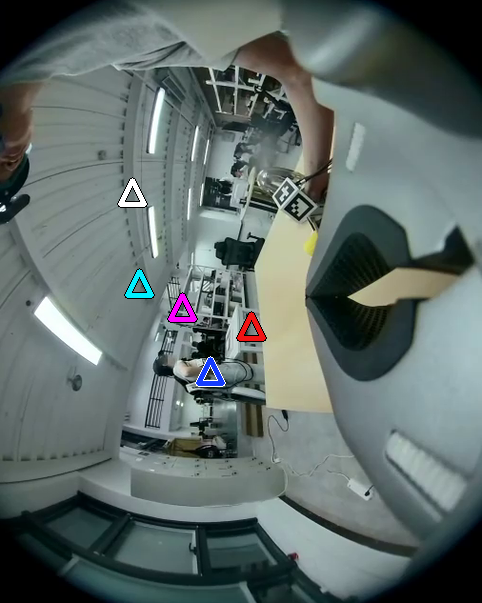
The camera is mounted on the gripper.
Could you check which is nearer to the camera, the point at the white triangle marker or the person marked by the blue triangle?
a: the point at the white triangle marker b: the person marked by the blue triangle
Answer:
b
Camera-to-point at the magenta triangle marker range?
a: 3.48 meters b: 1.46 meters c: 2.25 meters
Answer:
a
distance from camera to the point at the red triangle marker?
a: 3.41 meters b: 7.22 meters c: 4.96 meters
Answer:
a
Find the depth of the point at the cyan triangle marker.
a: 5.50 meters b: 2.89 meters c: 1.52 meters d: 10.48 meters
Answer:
b
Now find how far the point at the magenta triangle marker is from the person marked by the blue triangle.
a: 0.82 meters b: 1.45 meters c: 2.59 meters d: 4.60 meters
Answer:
c
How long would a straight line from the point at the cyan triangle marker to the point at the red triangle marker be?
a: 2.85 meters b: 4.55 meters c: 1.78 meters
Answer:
a
